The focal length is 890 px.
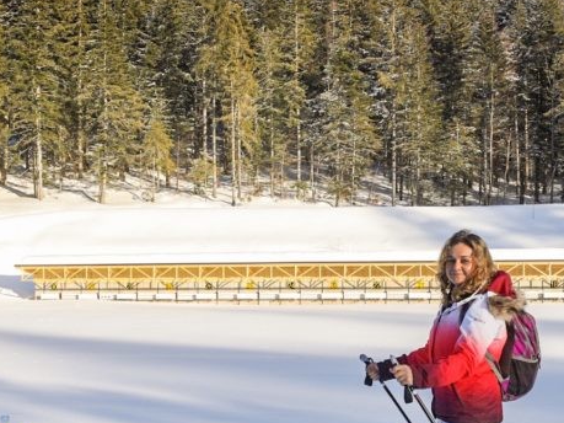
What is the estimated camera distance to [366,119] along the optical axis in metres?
47.4

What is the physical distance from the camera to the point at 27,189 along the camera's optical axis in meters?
45.3

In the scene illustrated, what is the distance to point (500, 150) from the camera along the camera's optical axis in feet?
178

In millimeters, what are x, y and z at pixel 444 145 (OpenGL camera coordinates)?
(8706, 3491, -47940)

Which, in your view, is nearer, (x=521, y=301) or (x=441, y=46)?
(x=521, y=301)

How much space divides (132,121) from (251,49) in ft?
29.0

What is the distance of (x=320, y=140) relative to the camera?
47.9 metres

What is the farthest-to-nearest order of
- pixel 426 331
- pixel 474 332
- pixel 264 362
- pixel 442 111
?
pixel 442 111, pixel 426 331, pixel 264 362, pixel 474 332

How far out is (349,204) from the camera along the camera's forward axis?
4801cm

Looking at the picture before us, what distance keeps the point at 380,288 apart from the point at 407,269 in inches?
57.0

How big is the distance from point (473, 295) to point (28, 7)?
150ft

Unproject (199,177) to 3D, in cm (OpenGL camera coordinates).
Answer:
(-421, 170, -4571)

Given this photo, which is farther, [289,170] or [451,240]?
[289,170]

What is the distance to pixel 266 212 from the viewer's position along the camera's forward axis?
3863 centimetres

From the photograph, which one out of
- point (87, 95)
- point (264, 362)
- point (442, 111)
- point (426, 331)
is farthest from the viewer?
point (442, 111)

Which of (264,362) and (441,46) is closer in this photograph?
(264,362)

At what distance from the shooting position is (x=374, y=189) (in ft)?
170

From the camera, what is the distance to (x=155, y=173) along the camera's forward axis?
48460 millimetres

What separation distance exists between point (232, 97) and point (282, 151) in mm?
4448

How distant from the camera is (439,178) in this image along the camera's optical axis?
5196 cm

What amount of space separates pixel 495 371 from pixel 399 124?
4579cm

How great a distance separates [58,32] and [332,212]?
58.9 ft

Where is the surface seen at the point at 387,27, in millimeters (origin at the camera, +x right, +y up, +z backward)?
(6215, 10719, -53128)
